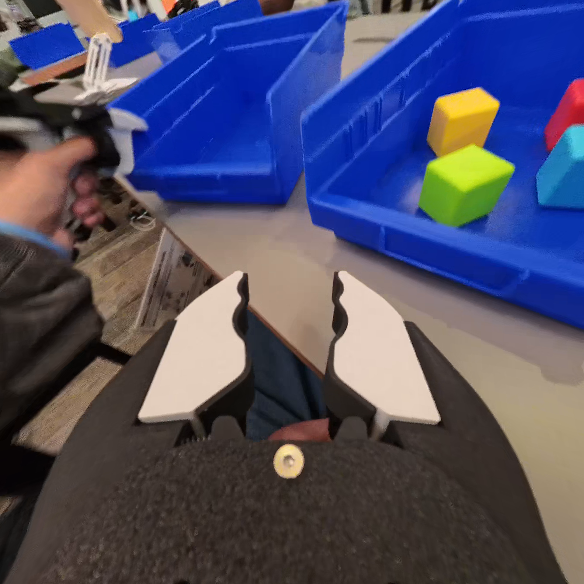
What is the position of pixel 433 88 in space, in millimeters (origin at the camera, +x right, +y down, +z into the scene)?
(152, -219, 264)

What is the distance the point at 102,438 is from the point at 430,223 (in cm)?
17.8

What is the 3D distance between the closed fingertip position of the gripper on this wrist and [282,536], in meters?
0.115

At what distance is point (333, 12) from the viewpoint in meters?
0.310

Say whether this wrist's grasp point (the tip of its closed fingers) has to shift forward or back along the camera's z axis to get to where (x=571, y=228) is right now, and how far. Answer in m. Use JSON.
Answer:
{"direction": "forward", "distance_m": 0.040}

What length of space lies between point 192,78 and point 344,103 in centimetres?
29.3

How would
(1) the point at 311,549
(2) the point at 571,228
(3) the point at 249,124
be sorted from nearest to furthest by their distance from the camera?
1. (1) the point at 311,549
2. (2) the point at 571,228
3. (3) the point at 249,124

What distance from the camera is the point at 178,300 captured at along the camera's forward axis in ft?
1.936

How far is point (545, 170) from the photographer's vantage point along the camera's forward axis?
0.200m

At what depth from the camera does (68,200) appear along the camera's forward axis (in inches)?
9.78

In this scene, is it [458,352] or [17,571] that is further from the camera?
[458,352]

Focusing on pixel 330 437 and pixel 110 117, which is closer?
pixel 330 437

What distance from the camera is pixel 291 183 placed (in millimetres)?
267

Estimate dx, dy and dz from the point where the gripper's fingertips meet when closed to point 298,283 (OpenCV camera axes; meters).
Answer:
(0.006, 0.002, 0.068)

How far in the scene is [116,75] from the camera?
992 mm

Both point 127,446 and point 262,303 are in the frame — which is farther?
point 262,303

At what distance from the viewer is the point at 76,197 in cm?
25.4

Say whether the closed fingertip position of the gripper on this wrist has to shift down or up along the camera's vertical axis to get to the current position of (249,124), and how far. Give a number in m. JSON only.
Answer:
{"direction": "up", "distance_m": 0.268}

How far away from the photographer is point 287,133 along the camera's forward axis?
0.234 m

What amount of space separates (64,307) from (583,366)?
0.372 metres

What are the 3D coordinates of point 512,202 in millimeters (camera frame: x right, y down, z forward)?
(187, -76, 208)

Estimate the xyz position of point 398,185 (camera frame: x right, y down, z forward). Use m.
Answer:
(0.109, -0.110, 0.251)

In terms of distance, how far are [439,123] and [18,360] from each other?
416 mm

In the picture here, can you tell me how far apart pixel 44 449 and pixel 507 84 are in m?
1.556

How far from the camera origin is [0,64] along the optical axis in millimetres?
1215

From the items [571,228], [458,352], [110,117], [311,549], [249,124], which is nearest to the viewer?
[311,549]

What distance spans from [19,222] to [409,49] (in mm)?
354
